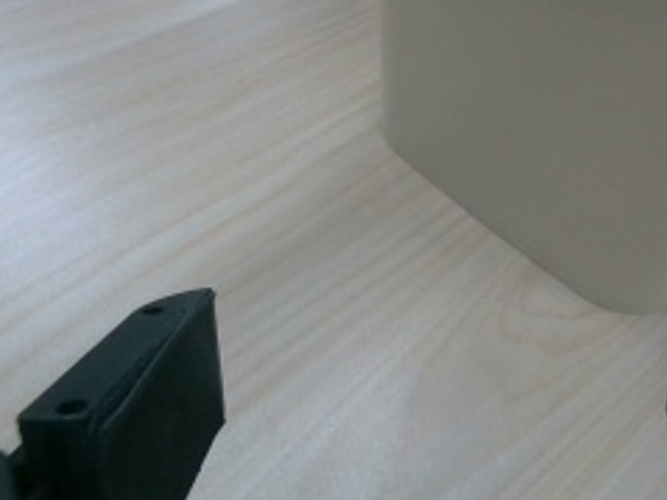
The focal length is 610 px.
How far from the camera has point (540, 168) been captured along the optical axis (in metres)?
0.183

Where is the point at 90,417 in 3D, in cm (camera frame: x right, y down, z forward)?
(-2.5, 1.8, 6.6)

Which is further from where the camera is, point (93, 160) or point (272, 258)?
point (93, 160)

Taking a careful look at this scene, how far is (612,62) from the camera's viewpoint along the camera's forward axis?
0.143m

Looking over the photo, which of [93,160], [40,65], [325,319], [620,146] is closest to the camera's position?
[620,146]

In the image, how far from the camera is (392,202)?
23.0cm

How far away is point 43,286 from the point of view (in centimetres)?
21.0

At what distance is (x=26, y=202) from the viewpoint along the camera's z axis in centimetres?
23.5

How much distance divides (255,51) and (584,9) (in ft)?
0.601

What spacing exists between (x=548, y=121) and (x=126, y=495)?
14.5 centimetres

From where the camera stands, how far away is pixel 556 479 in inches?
6.35

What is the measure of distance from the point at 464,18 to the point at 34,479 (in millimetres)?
158

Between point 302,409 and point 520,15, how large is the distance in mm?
125

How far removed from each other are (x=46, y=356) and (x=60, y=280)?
1.12 inches

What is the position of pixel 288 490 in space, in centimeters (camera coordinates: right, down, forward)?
(-1.2, 6.5, 16.4)

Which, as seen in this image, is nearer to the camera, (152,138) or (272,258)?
(272,258)

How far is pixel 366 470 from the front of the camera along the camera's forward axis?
0.544 ft

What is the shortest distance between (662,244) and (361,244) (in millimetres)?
99

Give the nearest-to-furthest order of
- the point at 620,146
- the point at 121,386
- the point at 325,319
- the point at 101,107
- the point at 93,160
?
the point at 121,386, the point at 620,146, the point at 325,319, the point at 93,160, the point at 101,107

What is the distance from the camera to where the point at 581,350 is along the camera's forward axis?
0.187 meters

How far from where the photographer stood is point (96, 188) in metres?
0.238

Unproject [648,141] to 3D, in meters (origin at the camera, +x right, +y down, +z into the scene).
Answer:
(0.081, -0.028, 0.148)

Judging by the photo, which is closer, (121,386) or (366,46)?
(121,386)
